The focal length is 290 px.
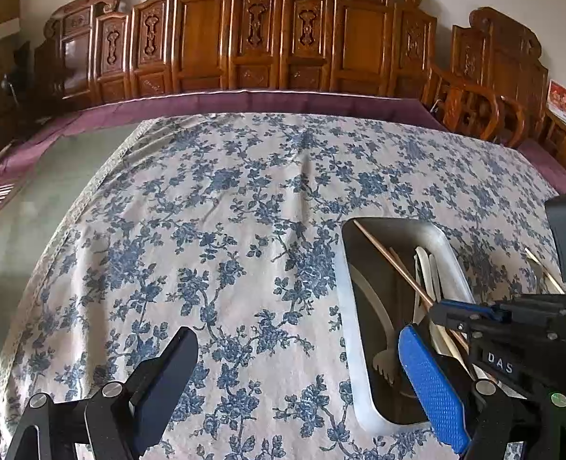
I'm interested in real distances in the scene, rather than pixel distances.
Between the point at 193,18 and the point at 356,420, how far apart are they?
1454mm

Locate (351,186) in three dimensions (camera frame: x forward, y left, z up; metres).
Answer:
(0.438, -0.105, 0.068)

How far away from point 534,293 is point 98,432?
473 millimetres

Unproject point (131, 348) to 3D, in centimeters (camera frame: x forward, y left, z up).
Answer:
(24.0, 14.9, -11.2)

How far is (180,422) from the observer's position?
0.633 ft

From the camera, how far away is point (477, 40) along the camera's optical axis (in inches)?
38.59

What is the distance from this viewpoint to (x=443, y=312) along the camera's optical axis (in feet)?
0.664

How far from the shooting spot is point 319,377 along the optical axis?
0.230 metres

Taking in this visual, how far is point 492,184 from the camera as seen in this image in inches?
19.24

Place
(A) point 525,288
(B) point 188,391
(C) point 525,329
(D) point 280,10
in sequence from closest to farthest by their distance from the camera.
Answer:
(C) point 525,329 → (B) point 188,391 → (A) point 525,288 → (D) point 280,10

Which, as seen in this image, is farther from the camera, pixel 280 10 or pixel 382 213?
pixel 280 10

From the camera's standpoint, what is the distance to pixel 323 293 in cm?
29.5

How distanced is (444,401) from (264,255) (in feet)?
0.894

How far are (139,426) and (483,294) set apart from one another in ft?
1.219

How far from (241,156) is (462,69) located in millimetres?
1295

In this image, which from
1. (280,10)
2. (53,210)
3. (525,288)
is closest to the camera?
(525,288)

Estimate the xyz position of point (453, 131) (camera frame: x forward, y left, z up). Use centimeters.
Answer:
(95.5, -65.8, 40.0)

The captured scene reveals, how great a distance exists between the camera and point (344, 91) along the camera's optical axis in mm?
1185

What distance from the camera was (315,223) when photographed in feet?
1.226

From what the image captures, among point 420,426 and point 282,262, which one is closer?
point 420,426

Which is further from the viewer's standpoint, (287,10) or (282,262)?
(287,10)

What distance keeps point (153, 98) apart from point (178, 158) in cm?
88.3

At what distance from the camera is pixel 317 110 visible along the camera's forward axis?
981 mm
